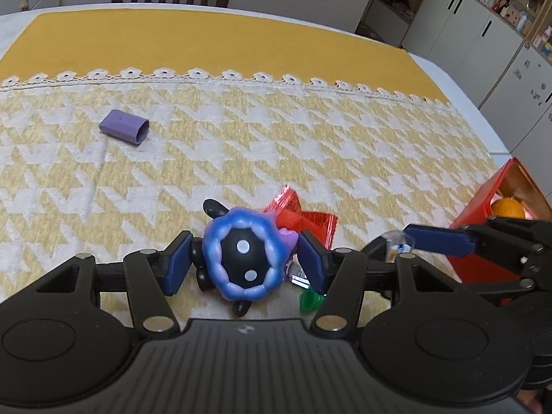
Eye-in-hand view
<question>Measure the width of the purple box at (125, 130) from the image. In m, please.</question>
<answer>0.022 m</answer>
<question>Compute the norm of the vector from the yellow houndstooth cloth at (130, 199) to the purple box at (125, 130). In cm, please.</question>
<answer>5.5 cm</answer>
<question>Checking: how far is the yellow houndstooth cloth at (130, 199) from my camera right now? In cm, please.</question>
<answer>18.9 cm</answer>
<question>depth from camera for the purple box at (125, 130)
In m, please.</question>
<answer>0.210 m</answer>
